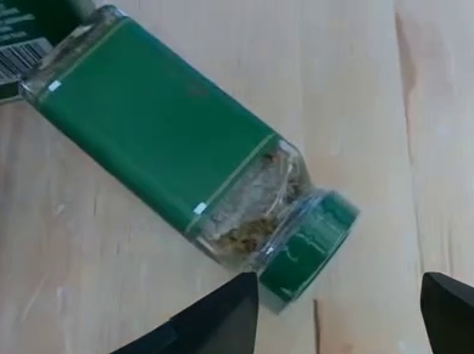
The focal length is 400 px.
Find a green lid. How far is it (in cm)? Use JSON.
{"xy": [304, 256], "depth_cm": 11.9}
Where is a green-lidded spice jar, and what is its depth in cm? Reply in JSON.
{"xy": [206, 163], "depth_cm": 11.7}
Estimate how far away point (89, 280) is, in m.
0.15
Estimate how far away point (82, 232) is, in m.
0.15
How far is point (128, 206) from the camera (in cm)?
15.4
